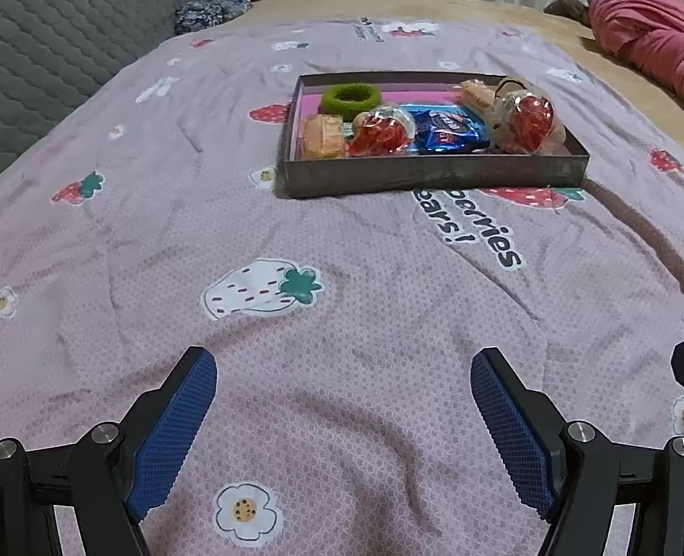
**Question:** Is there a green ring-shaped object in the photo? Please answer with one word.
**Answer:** Yes

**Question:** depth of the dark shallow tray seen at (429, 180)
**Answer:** 339 mm.

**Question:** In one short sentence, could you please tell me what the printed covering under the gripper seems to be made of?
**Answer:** It seems to be made of fabric.

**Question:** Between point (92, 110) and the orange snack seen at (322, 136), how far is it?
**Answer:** 440 mm.

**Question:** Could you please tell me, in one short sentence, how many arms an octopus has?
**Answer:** An octopus has eight arms.

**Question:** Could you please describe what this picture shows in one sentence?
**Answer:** A gripper with two blue-padded fingers is held over a pale printed cloth, with a shallow open box of small assorted items further back.

